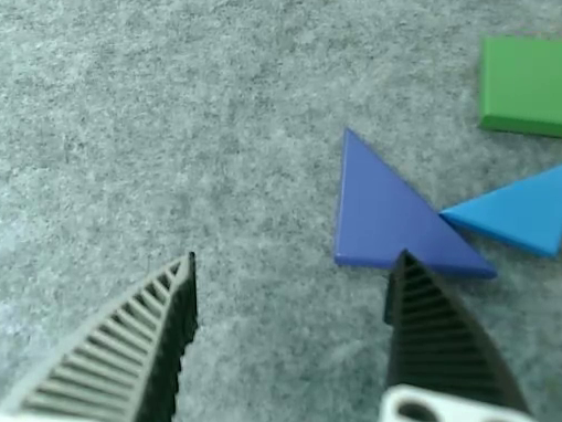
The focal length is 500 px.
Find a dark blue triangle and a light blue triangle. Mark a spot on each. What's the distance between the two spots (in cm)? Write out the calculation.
Dark blue triangle: at (383, 215), depth ≈ 14.0 cm
Light blue triangle: at (527, 208), depth ≈ 13.5 cm
Difference in the image plane ≈ 3.7 cm
Depth difference = 14.0 - 13.5 = 0.5 cm
Straight-line distance = √(difference in the image plane² + depth difference²) = √(3.7² + 0.5²) = 3.7 cm
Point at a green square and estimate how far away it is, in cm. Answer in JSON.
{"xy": [540, 84], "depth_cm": 14.8}
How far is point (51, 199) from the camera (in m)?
0.174
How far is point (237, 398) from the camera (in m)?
0.143
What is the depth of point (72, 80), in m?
0.190
